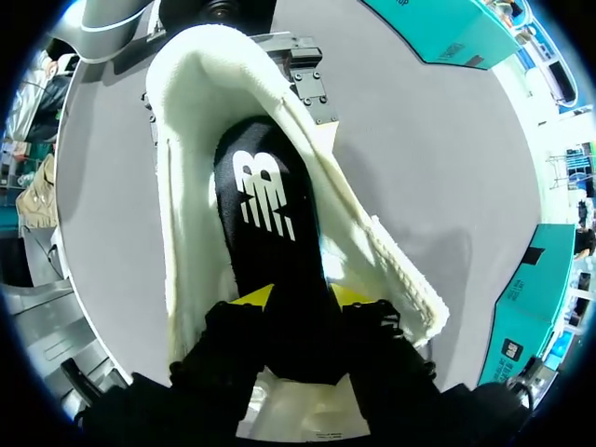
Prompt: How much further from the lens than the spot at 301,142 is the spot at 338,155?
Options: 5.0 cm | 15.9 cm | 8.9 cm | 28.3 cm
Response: 8.9 cm

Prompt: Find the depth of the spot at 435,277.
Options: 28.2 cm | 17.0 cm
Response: 17.0 cm

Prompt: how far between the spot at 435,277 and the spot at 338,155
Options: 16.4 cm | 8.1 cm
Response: 16.4 cm

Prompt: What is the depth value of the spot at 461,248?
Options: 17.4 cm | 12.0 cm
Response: 17.4 cm

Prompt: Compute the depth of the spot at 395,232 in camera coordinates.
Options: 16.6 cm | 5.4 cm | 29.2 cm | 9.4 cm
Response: 16.6 cm

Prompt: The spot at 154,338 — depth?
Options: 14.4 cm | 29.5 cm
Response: 14.4 cm

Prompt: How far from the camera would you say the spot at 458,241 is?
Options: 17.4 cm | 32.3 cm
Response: 17.4 cm

